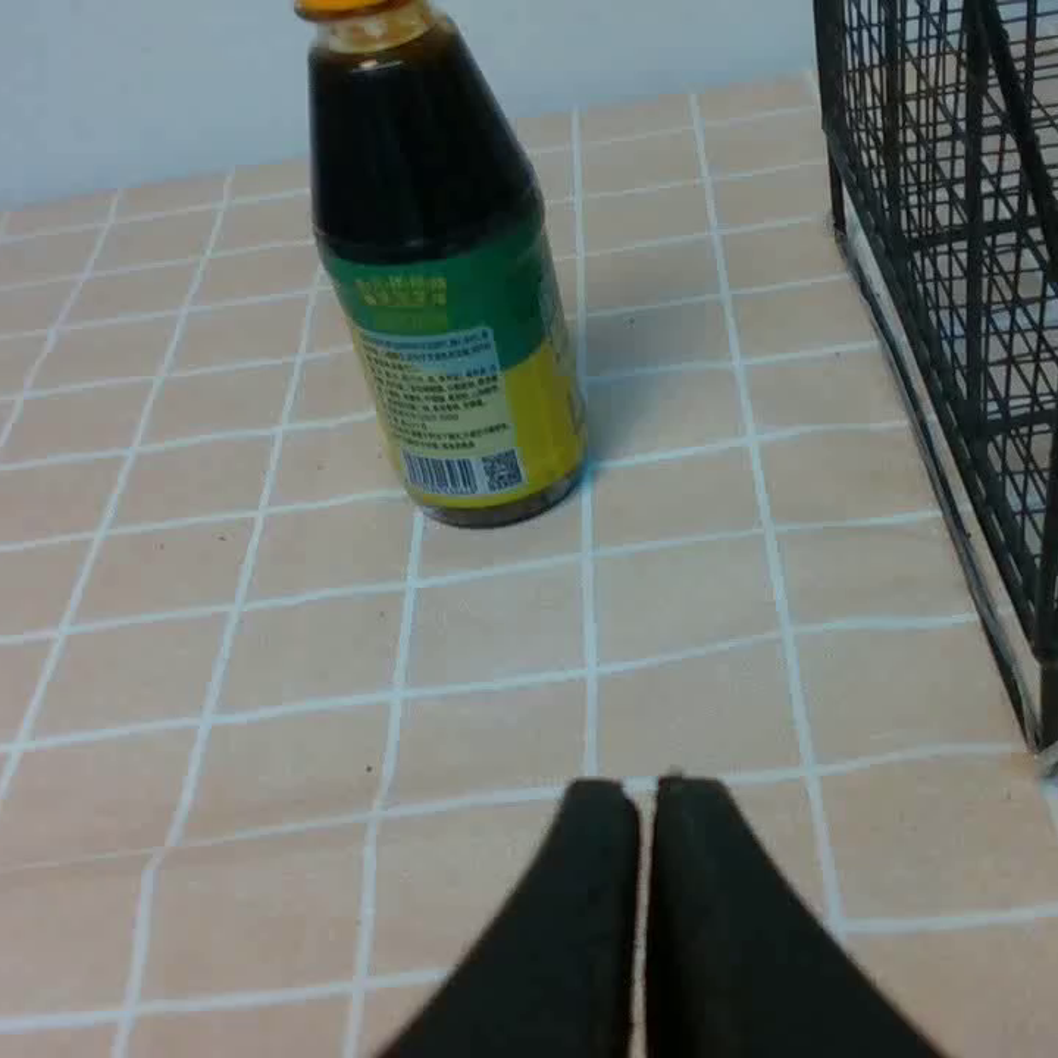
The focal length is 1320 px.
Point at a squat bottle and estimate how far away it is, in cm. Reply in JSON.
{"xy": [444, 279], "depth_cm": 30.5}
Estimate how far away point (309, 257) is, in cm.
49.5
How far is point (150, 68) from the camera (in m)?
0.530
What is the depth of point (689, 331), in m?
0.424
